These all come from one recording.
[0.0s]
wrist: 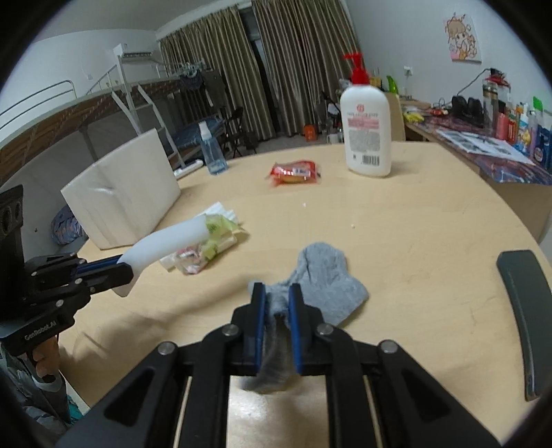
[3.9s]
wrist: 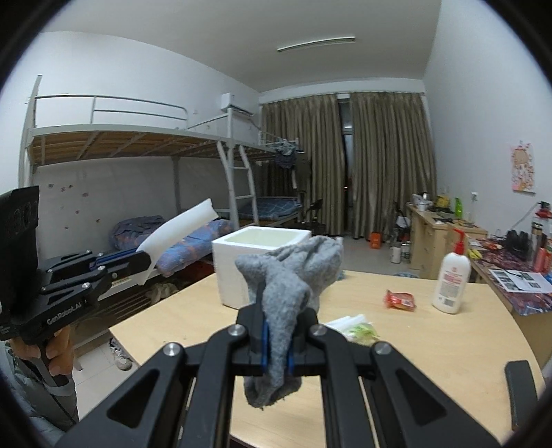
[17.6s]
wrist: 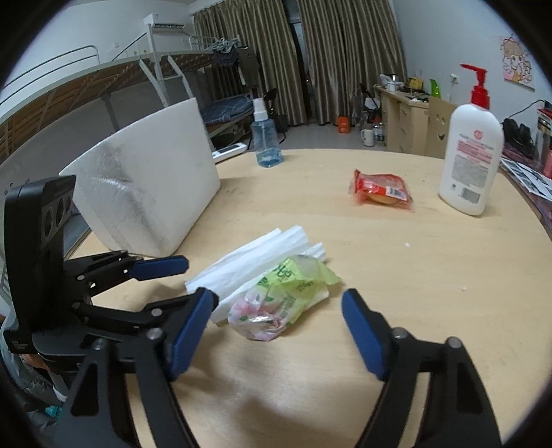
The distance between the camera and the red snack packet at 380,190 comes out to 23.1 cm.
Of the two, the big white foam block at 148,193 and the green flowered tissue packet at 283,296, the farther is the big white foam block.
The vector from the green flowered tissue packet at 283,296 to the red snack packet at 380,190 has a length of 18.0 cm.
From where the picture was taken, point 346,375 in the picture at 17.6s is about 11.7 cm away.
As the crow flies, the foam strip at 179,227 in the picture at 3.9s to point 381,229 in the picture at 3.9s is 371.6 cm.
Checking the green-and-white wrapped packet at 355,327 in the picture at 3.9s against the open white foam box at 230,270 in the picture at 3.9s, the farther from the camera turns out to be the open white foam box.
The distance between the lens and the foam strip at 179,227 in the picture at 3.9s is 17.6 cm.
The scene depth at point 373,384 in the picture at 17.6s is 10.6 cm.
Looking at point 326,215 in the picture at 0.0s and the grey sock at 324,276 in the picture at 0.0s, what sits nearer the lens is the grey sock at 324,276 in the picture at 0.0s.
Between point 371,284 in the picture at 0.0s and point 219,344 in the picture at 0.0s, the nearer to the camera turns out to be point 219,344 in the picture at 0.0s.
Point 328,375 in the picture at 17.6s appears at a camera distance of 12.0 cm.
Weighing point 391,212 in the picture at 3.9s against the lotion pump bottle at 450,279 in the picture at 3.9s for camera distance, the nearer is the lotion pump bottle at 450,279 in the picture at 3.9s.
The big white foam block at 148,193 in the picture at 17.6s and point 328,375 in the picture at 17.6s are 23.3 cm apart.
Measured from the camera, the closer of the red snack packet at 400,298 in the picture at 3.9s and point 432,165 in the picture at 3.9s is the red snack packet at 400,298 in the picture at 3.9s.
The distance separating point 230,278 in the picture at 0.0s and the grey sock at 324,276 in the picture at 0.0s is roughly 9.7 cm.
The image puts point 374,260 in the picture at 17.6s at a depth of 18.5 cm.
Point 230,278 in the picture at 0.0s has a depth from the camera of 21.0 cm.
